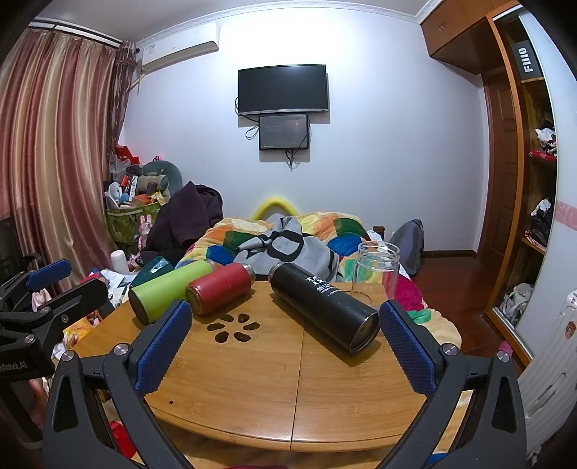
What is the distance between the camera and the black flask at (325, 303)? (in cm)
28.5 cm

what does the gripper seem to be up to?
it looks like it's getting ready to handle the things on the table.

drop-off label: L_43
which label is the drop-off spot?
L_43

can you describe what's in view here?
a small wooden table sits in a lived-in room with a few cylinders and a clear glass jar on it. behind it there's a colourful blanket with clothes on top, and two dark screens hang on a white wall. there are curtains on the left and open shelves on the right.

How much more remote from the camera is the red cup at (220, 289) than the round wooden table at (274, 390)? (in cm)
14.0 cm

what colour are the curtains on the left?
pinkish brown

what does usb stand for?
universal serial bus

